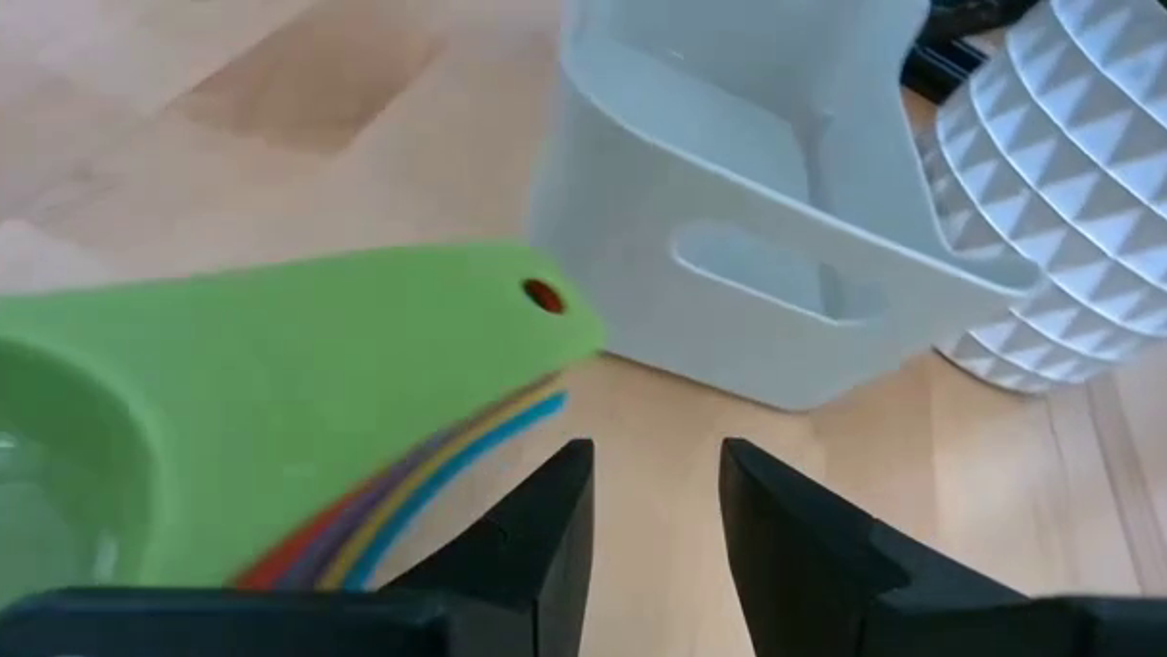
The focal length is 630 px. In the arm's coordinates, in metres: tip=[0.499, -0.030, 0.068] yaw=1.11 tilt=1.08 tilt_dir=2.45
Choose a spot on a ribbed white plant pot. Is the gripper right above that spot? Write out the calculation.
Ribbed white plant pot: at (1073, 193)
Spot straight below the gripper: (537, 578)
Gap right in the image ≈ 0.149 m
Gap up in the image ≈ 0.118 m
Image right, in the arm's axes = (cos(yaw), sin(yaw)) = (cos(1.11), sin(1.11)) = (0.445, 0.896)
Image up, in the arm's axes = (-sin(yaw), cos(yaw)) = (-0.896, 0.445)
Move = gap right × image right + gap up × image up = 0.149 × (0.445, 0.896) + 0.118 × (-0.896, 0.445) = (-0.039, 0.186) m
Target = tip + move = (0.499, -0.030) + (-0.039, 0.186) = (0.460, 0.156) m
Distance to move = √((-0.039)² + 0.186²) = 0.190 m
Lined up (within 0.02 m)? 0.190 ≥ 0.02, so no
